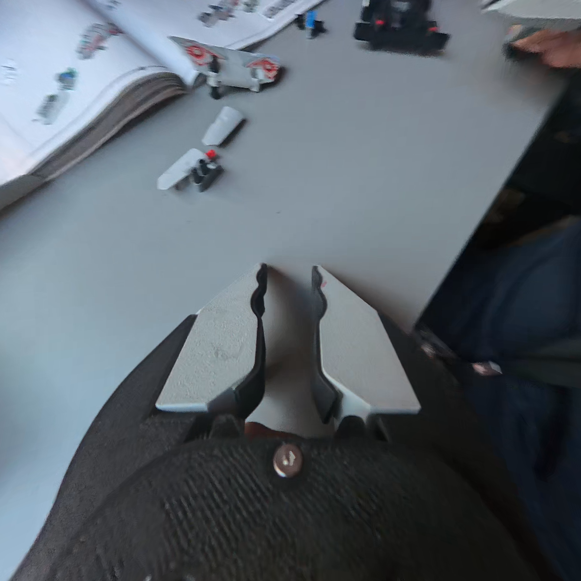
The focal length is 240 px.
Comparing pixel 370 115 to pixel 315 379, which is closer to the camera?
pixel 315 379

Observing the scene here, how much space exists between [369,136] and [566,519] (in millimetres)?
259

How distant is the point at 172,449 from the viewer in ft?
0.179

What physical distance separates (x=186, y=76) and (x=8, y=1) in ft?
0.394

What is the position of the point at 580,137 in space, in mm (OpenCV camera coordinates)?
(369, -195, 310)

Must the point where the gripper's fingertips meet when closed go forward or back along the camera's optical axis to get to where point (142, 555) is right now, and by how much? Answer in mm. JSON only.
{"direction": "back", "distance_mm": 114}

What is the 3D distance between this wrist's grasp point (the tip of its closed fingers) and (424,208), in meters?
0.116

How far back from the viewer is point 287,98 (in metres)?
0.197

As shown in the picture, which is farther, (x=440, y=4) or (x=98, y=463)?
(x=440, y=4)

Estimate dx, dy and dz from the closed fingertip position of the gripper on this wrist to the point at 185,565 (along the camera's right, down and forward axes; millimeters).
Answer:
(-16, 58, -114)

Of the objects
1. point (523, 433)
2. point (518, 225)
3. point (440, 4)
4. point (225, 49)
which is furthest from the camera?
point (518, 225)

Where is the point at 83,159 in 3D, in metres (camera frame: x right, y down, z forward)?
(-0.136, -0.086, 0.161)

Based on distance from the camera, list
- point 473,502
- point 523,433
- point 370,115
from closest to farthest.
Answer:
point 473,502, point 523,433, point 370,115

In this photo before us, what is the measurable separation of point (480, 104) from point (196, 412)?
12.78 inches

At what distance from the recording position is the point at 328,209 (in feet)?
0.570

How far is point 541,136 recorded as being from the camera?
31.2 centimetres

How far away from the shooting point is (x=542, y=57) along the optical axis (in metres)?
0.254

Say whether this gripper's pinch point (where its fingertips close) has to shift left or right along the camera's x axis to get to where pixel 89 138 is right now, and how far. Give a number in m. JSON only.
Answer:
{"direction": "left", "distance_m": 0.128}

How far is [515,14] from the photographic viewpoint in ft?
0.505

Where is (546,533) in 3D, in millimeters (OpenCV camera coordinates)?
(132, 125, 125)

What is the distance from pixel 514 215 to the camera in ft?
1.064

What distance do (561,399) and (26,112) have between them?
365mm

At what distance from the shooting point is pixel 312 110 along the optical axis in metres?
0.197

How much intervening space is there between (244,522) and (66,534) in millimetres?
32

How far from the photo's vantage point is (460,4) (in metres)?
0.261

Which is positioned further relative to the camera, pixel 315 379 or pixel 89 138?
pixel 89 138

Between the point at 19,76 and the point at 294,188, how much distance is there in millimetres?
192
